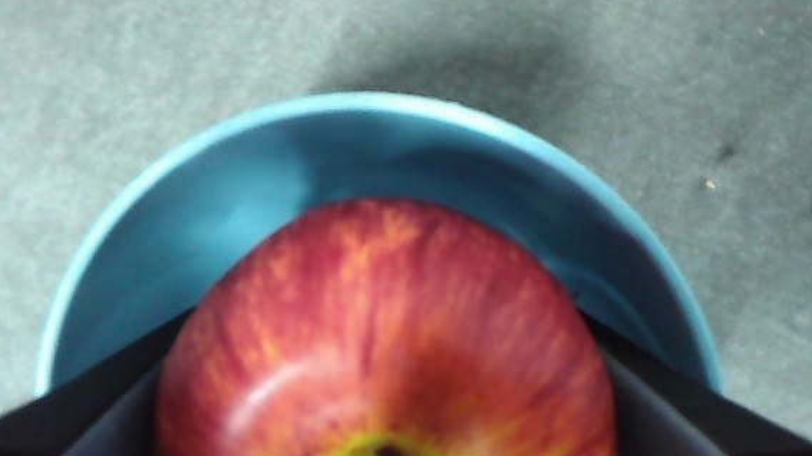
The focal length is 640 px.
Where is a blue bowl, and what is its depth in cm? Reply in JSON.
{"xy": [273, 162], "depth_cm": 12.9}
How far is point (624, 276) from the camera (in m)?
0.118
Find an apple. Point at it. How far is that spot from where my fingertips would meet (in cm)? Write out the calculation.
Where the fingertips would meet: at (388, 321), depth ≈ 13.4 cm
Apple: at (388, 346), depth ≈ 8.1 cm
Forward = object depth - fingertip depth = 8.1 - 13.4 = -5.3 cm
Right of the fingertips ≈ 0.0 cm
Down from the fingertips ≈ -0.7 cm
Straight-line distance = √(forward² + right² + down²) = √((-5.3)² + 0.0² + (-0.7)²) = 5.3 cm
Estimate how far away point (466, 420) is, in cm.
8.0
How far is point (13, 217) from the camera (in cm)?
17.7
